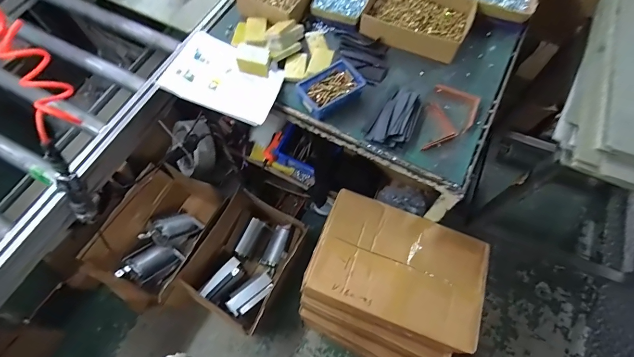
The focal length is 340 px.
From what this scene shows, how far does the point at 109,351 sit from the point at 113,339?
0.04m

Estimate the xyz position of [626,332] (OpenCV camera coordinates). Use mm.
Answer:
(1187, 590, 1300)

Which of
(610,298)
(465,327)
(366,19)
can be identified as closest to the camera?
(465,327)

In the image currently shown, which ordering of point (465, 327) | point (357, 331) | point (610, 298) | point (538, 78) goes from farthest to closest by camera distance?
point (610, 298), point (538, 78), point (357, 331), point (465, 327)

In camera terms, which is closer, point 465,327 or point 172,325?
point 465,327

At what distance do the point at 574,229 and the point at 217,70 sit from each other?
1.60 m

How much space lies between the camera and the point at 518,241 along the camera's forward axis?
58.51 inches

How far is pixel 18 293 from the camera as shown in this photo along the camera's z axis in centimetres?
114.9

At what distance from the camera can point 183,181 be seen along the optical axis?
142.5cm

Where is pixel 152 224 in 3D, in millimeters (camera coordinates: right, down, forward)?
(-642, 181, 1323)

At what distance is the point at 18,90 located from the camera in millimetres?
1140

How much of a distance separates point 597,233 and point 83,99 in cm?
216.7

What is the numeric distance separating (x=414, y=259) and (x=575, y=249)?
1.05m

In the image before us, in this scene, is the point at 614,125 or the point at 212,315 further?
the point at 212,315

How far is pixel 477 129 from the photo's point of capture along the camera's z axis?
31.47 inches

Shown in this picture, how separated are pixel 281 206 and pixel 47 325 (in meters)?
0.94

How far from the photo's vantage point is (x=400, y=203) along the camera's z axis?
1.08 metres

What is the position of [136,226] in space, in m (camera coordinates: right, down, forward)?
(-0.684, 0.182, 1.286)

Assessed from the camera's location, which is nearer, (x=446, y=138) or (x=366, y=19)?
(x=446, y=138)

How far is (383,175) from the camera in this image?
120.0 centimetres

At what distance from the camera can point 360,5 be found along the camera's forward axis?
2.978ft

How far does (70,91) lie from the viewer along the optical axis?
68.8 centimetres

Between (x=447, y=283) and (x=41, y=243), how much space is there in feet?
3.04
